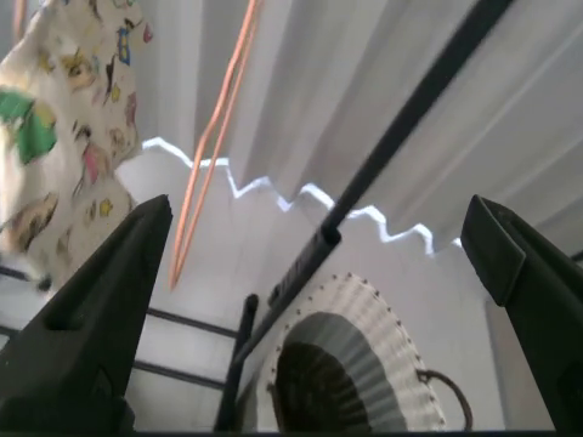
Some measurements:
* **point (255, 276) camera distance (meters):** 1.2
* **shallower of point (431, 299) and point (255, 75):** point (255, 75)
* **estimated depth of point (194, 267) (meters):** 1.2
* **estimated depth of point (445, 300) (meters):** 1.4
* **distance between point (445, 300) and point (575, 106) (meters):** 0.7
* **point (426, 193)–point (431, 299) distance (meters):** 0.4
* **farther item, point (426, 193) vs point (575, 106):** point (426, 193)
